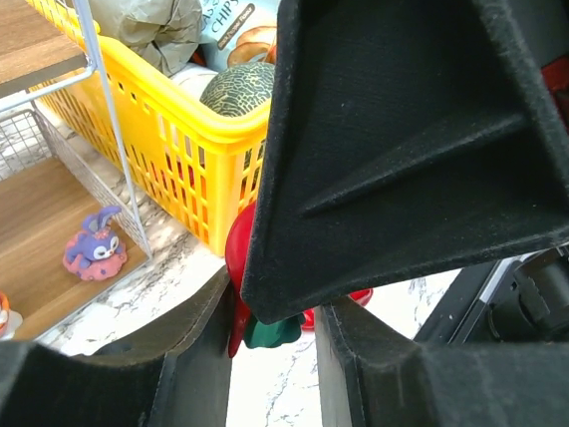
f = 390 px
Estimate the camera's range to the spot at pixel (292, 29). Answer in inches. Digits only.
2.6
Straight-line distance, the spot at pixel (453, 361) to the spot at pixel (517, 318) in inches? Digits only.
17.7
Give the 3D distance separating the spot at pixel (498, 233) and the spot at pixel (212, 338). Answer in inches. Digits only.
2.4
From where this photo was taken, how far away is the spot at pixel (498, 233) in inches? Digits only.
2.9
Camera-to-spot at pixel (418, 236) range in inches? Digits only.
3.3
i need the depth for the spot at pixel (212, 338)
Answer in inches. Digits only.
3.2
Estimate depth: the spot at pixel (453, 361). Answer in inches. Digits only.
1.3
